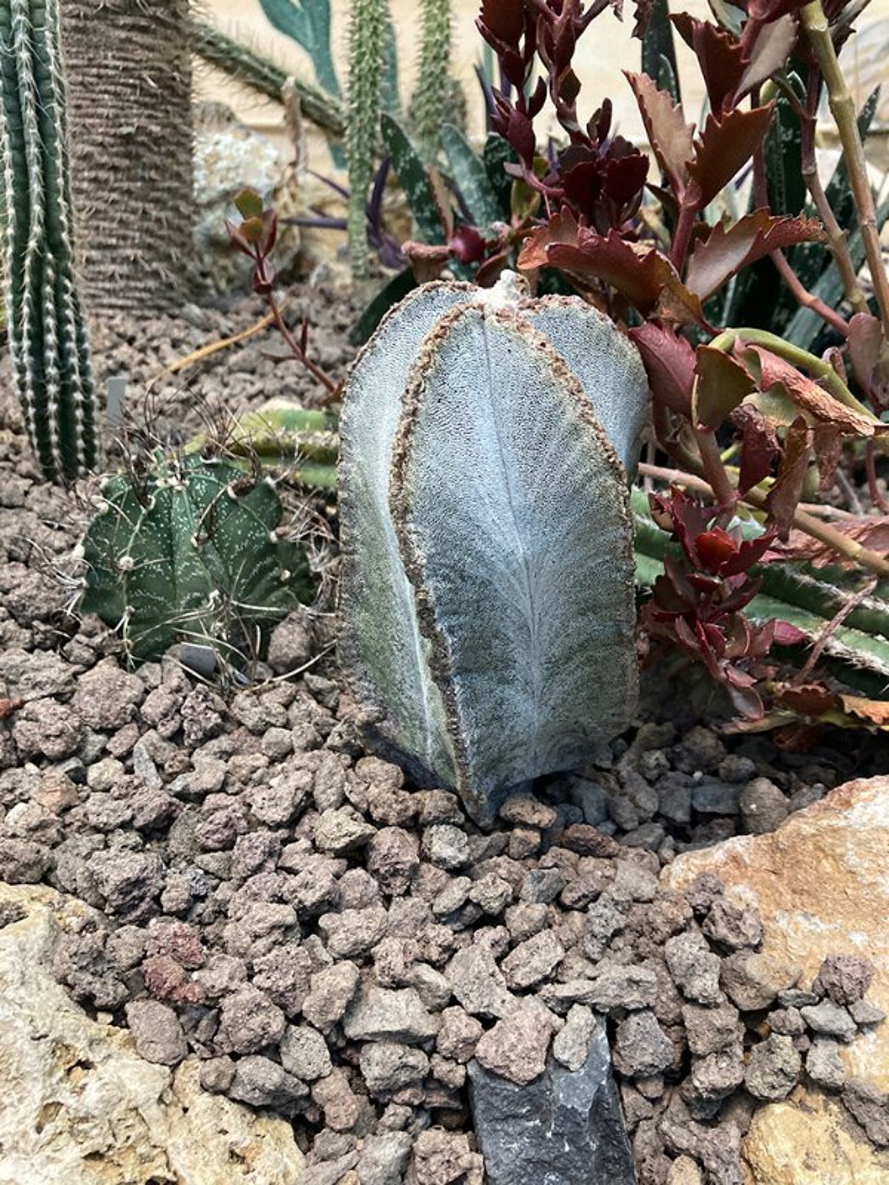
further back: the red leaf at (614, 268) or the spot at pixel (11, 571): the spot at pixel (11, 571)
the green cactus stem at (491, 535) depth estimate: 69.4 centimetres
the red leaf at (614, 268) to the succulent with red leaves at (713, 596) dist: 16.1 centimetres
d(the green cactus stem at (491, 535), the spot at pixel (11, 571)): 35.6 centimetres
